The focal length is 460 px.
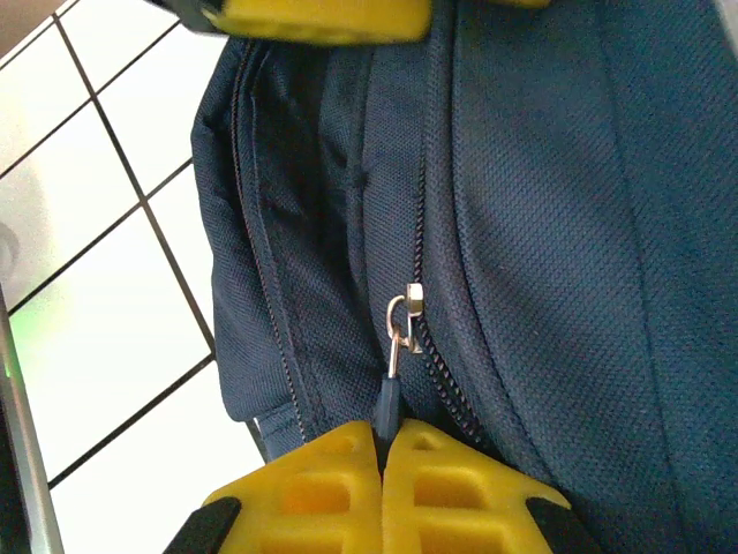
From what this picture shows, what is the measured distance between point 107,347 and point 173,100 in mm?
139

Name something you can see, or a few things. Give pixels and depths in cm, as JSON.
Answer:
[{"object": "small metal slider", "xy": [404, 305], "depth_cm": 9.8}]

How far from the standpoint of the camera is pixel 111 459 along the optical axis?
0.637ft

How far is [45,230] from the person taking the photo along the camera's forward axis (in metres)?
0.256

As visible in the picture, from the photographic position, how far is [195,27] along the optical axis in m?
0.119

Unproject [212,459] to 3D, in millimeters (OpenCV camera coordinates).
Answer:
(-61, 70, 179)

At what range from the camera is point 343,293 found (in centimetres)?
11.7

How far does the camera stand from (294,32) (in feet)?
0.389

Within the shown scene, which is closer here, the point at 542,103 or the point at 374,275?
the point at 542,103

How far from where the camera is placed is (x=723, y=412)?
0.217 feet

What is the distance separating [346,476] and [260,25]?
10.6cm

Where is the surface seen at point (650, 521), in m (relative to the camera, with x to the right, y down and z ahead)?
(0.043, 0.036, 0.069)

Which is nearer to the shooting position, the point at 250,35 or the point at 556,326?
the point at 556,326

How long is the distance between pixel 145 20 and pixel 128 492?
27.6 cm

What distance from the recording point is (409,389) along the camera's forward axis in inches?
3.74

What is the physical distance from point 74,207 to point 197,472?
170 mm

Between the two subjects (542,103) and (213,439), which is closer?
(542,103)

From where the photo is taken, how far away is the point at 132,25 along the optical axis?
29.1 centimetres
